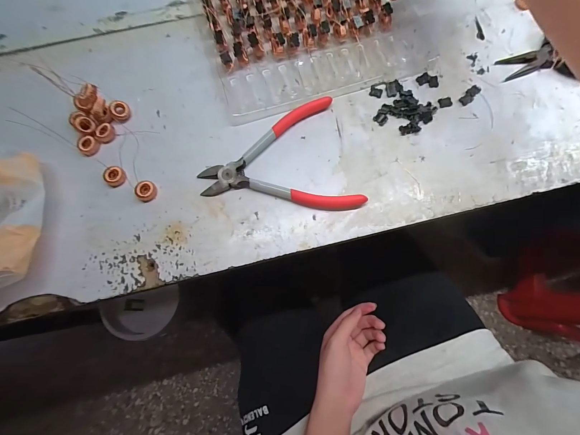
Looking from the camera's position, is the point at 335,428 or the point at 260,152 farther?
the point at 335,428

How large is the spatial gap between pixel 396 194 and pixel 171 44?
11.75 inches

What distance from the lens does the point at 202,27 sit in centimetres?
30.5

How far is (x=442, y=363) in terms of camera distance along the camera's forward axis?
36.6 cm

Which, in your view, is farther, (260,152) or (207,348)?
(207,348)

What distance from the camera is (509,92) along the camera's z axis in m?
0.290

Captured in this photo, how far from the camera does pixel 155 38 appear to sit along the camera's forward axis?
0.315 metres

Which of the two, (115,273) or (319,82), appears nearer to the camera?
(115,273)

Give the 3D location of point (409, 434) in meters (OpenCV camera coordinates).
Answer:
(0.122, 0.221, 0.281)

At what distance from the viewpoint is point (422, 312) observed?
0.402 meters

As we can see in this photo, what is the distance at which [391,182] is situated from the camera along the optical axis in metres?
0.264

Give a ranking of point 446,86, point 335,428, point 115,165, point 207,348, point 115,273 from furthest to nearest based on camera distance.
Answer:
point 207,348 > point 335,428 > point 446,86 > point 115,165 > point 115,273

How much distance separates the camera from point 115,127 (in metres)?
0.286

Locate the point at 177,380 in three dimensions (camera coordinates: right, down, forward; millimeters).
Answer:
(-355, 517, 874)

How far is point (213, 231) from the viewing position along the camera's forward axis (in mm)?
250

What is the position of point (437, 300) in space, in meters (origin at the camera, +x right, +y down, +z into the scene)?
(0.214, 0.120, 0.400)

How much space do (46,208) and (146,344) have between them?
0.823 metres

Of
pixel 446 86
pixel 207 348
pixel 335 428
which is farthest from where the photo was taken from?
pixel 207 348

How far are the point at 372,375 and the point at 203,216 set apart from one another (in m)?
0.326

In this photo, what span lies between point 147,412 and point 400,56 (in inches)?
42.44

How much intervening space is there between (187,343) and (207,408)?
0.215m

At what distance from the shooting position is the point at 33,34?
0.323 meters

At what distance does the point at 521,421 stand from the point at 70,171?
468 mm
